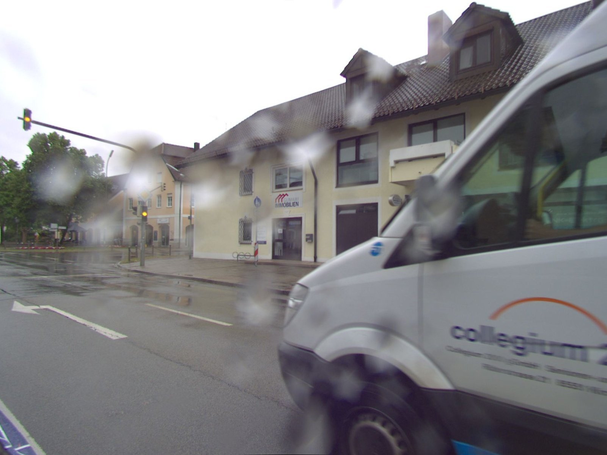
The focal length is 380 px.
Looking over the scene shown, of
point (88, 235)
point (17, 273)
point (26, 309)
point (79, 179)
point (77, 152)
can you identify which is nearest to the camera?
point (26, 309)

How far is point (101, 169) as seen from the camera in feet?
156

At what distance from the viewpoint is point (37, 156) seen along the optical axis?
4122 cm

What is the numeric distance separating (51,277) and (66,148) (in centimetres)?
3840

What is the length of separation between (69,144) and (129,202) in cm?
1023

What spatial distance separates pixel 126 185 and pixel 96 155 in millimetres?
6081

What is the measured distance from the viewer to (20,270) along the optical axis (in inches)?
614

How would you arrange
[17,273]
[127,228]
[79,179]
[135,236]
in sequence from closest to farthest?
[17,273], [79,179], [127,228], [135,236]

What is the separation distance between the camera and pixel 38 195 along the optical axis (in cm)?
4061

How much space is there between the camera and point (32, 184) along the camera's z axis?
4190cm

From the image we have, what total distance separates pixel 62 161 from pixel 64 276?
1409 inches

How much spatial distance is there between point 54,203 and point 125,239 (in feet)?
37.8

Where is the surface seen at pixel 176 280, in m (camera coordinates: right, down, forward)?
(-4.74, 1.92, 14.16)

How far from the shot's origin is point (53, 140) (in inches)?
1695

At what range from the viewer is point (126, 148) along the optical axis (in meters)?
19.1

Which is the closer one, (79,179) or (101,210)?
(79,179)

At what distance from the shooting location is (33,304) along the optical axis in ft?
25.3

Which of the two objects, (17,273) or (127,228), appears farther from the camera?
(127,228)

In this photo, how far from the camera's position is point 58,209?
41.9 m

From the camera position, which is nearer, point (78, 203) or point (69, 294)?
point (69, 294)

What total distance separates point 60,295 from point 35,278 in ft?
17.8

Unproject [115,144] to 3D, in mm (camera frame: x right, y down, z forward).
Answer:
(-9326, -4030, 18613)

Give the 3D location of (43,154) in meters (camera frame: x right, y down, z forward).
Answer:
(-30.01, -8.26, 43.06)
